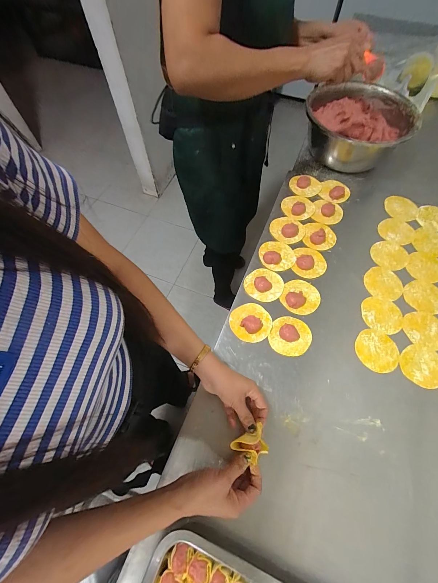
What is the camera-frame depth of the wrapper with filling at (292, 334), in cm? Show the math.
Opposite edges: (267, 338), (312, 338)
Real size across the line of sight ~ 9.0 cm
Size in the image = 312 - 267 = 45 px
Focal length ~ 260 px
Depth = focal length * real size / size in the image = 260 * 9.0 / 45 = 52.0 cm
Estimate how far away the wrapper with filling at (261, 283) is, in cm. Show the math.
Opposite edges: (242, 285), (284, 285)
Real size across the line of sight ~ 9.1 cm
Size in the image = 284 - 242 = 42 px
Depth = focal length * real size / size in the image = 260 * 9.1 / 42 = 56.3 cm
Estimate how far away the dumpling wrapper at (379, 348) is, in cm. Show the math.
Opposite edges: (376, 331), (377, 373)
Real size across the line of sight ~ 8.3 cm
Size in the image = sqrt((377 - 376)**2 + (373 - 331)**2) = 42 px
Depth = focal length * real size / size in the image = 260 * 8.3 / 42 = 51.4 cm
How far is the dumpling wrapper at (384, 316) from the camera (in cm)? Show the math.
Opposite edges: (361, 315), (402, 315)
Real size across the line of sight ~ 8.7 cm
Size in the image = 402 - 361 = 41 px
Depth = focal length * real size / size in the image = 260 * 8.7 / 41 = 55.2 cm
